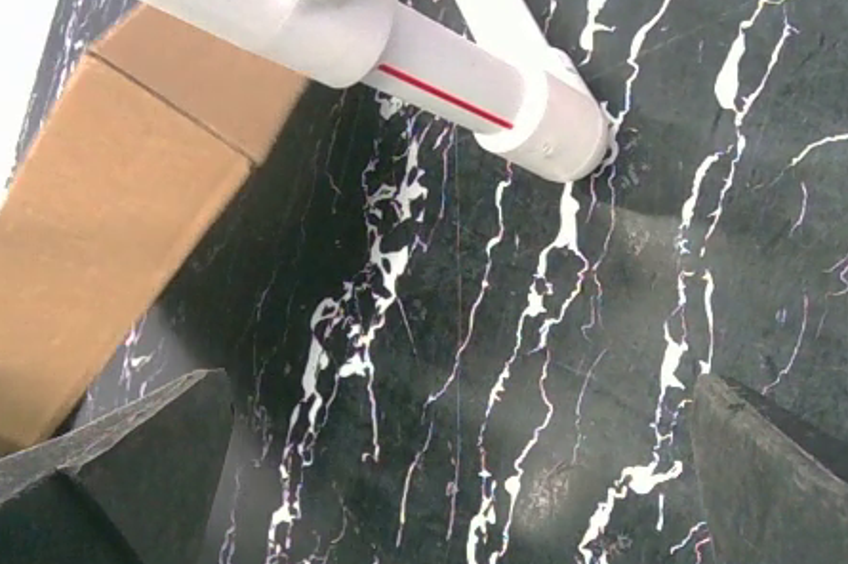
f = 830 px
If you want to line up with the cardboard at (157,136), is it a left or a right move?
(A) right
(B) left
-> B
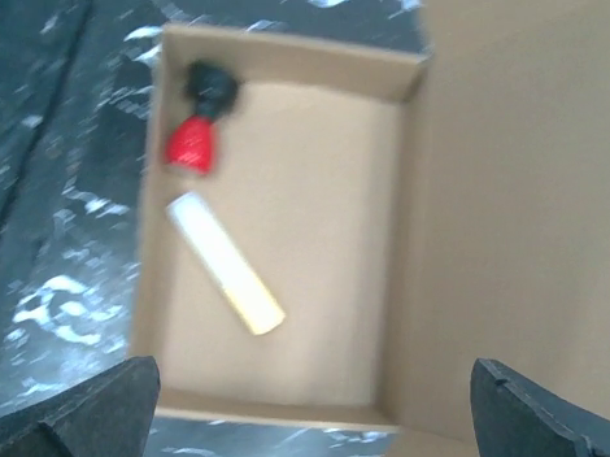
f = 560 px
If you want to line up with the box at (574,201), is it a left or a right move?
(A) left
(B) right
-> B
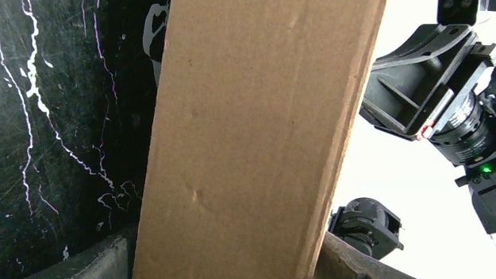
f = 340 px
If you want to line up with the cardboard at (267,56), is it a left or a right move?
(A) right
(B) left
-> A
